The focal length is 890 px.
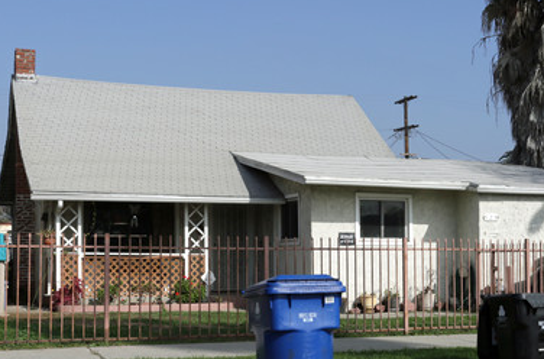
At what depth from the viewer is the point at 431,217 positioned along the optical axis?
1824 centimetres

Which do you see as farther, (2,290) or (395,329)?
(2,290)

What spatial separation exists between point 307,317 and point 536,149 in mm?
19509

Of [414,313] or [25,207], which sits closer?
[414,313]

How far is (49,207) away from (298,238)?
5370 millimetres

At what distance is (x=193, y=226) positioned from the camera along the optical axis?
19.5 m

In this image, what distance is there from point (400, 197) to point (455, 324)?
15.2ft

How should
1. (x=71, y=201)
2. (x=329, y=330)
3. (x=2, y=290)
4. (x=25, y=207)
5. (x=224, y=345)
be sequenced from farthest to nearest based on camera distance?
(x=25, y=207) → (x=71, y=201) → (x=2, y=290) → (x=224, y=345) → (x=329, y=330)

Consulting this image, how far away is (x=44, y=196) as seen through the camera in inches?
674

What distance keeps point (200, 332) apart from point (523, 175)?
986 cm

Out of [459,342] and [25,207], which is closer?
[459,342]

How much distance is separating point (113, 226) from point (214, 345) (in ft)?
27.0

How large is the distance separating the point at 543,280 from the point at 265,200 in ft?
21.2

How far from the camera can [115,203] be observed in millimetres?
19443

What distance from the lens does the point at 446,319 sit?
45.8ft

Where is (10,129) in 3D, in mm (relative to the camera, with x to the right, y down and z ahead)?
(-6764, -1278, 23686)

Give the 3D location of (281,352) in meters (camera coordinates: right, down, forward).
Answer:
(0.08, 1.54, 7.86)

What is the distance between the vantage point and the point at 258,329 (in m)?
8.12

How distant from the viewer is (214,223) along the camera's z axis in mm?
20277

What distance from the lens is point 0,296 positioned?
15.7m

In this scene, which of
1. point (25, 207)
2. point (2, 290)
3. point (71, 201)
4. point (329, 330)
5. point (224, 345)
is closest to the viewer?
point (329, 330)

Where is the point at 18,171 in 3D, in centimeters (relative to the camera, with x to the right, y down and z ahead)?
(-616, -18, 2211)

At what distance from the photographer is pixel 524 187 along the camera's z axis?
17.8 metres
